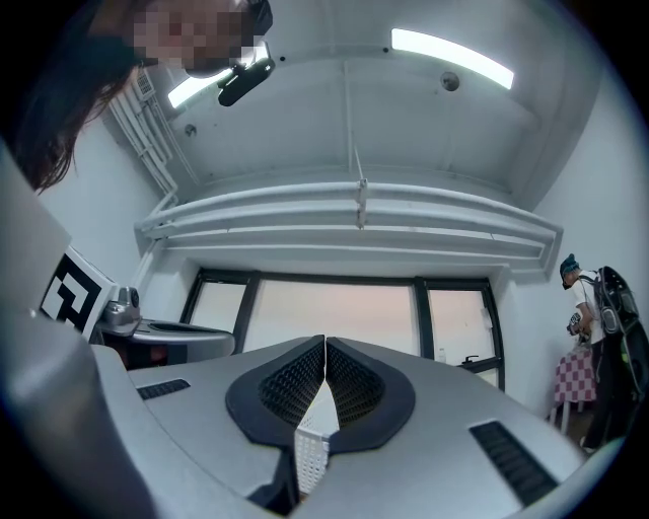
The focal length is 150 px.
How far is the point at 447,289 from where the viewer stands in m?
1.301

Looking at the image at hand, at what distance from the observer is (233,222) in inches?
47.87

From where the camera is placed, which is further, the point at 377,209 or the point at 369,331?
the point at 369,331

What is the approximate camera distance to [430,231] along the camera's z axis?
1167 millimetres

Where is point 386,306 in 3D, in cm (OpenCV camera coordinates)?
(56.5, 43.2, 133.7)

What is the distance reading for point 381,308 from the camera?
1.332 metres

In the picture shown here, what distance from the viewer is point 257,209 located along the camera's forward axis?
1172mm

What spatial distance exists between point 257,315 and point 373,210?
55.74 inches

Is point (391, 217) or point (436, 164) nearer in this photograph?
point (391, 217)

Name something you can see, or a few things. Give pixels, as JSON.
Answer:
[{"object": "basket", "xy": [312, 452]}]

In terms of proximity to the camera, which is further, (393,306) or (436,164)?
(436,164)

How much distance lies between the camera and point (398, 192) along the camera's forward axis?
86.6 cm

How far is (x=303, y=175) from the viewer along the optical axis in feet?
6.110

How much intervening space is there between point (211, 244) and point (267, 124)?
1.632 metres

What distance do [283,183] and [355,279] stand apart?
147.2 cm

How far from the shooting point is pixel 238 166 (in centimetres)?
194.0

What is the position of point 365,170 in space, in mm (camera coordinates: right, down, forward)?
(515, -1172, 1801)

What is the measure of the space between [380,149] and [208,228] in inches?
86.76
